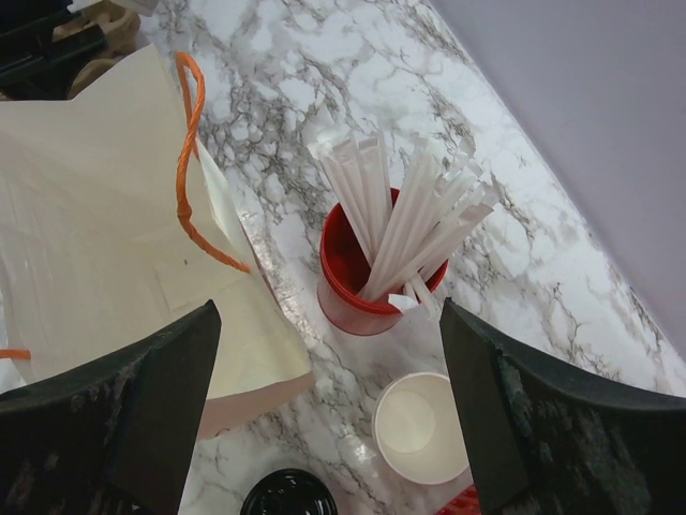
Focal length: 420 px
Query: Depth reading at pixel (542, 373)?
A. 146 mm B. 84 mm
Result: B. 84 mm
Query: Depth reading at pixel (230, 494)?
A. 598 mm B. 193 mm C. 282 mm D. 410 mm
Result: D. 410 mm
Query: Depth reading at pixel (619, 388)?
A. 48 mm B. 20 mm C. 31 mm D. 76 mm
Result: D. 76 mm
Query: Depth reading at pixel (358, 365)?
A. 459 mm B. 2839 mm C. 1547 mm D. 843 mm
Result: A. 459 mm
